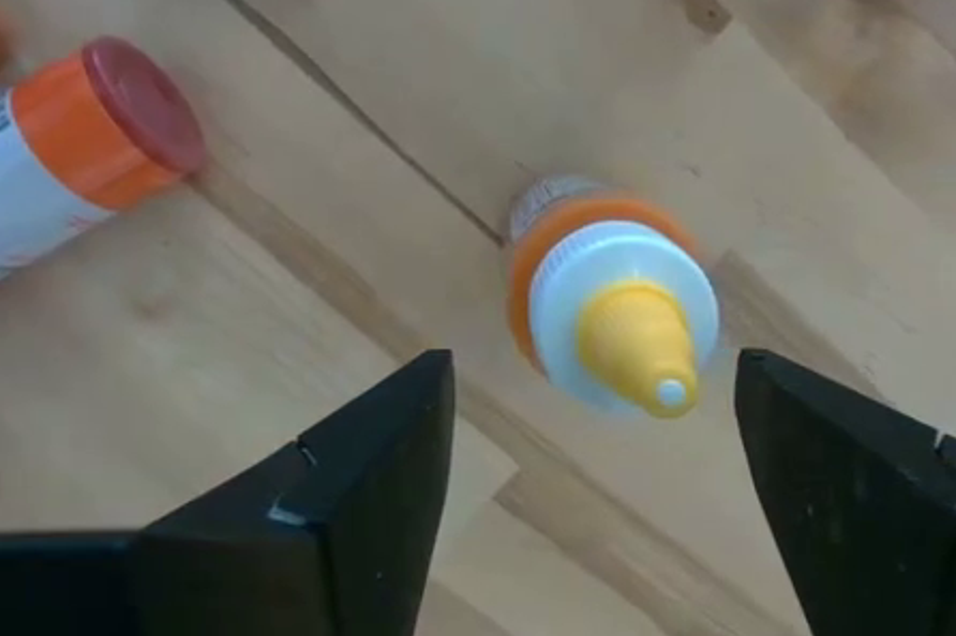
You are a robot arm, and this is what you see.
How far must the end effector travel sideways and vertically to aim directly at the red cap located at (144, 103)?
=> left: 10.5 cm, up: 3.6 cm
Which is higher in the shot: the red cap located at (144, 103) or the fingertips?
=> the red cap located at (144, 103)
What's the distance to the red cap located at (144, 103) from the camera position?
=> about 16.2 cm
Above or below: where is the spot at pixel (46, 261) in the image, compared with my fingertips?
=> above
